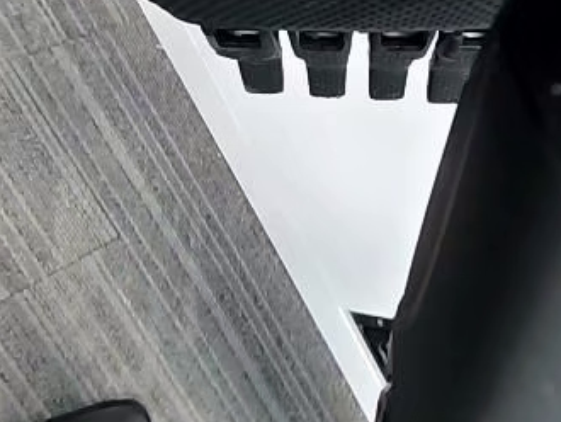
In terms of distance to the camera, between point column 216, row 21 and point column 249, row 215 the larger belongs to point column 249, row 215.
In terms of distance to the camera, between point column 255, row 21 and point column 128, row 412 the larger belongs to point column 128, row 412.
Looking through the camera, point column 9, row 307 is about 562 mm away.
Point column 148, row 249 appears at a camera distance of 607 mm.
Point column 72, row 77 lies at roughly 580 mm from the camera.
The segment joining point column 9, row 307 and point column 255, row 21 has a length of 558 mm.
